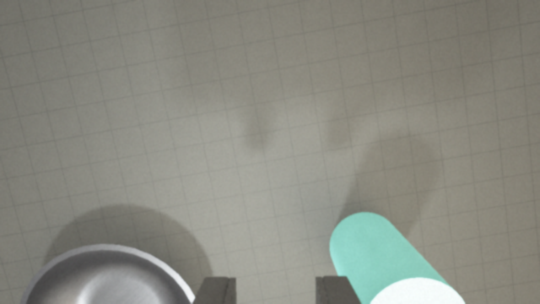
Input: How far laterally do the gripper fingers have to travel to be aligned with the cylinder? Answer in cm.
Output: right by 4.4
Input: How far laterally do the gripper fingers have to travel to be aligned with pixel (x=286, y=40)? Answer in cm.
Output: right by 0.6
Input: How far laterally do the gripper fingers have to travel to be aligned with pixel (x=131, y=46)? Answer in cm.
Output: left by 7.7
Input: How far laterally do the gripper fingers have to travel to be aligned with pixel (x=210, y=265)? Answer in cm.
Output: left by 3.8
Input: How far does the TCP still need to travel forward to reach the level of the cylinder? Answer in cm. Digits only.
Output: 1.9
Input: how far forward along the gripper's pointing direction is pixel (x=286, y=40) relative to the finger tips
Answer in cm. Digits only.
Output: 8.6
Input: Would a 20 centimeters advance of the TCP along its approach vector fall short of pixel (x=210, y=265)? Return a boolean.
Output: false
